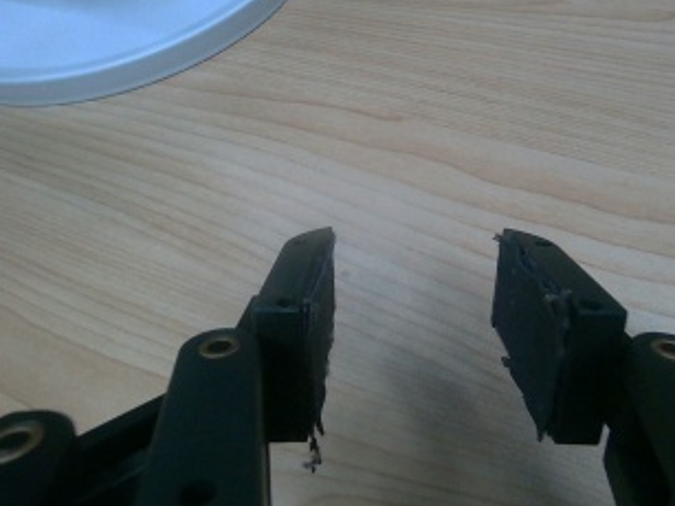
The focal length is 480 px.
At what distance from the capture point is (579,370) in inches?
2.75

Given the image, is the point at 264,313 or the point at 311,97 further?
the point at 311,97

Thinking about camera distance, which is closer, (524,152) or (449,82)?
(524,152)

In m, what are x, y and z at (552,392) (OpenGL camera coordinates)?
(0.033, -0.022, -0.072)

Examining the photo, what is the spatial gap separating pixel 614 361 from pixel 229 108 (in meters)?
0.171

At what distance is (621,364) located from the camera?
2.65 inches

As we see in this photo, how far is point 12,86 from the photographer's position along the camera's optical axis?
21.1 cm

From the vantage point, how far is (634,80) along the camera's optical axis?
0.172 m

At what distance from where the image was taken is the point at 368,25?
215 mm

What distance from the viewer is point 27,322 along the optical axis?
156 millimetres

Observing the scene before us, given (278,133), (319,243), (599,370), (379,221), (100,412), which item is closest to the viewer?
(599,370)

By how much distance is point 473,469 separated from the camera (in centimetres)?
11.3

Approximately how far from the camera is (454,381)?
0.125 m

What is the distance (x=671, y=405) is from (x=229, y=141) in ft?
0.546

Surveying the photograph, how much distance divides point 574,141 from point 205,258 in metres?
0.132

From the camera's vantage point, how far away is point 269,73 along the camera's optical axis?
20.6cm

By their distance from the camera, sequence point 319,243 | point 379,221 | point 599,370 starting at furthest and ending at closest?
point 379,221
point 319,243
point 599,370

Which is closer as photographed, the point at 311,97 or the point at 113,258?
the point at 113,258

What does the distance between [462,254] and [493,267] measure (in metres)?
0.010

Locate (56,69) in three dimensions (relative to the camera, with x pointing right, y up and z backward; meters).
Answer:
(-0.120, 0.079, -0.210)

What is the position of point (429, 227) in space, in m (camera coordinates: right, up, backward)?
(0.030, 0.008, -0.151)

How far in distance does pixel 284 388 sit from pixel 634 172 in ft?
0.450

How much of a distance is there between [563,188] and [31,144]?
207 millimetres
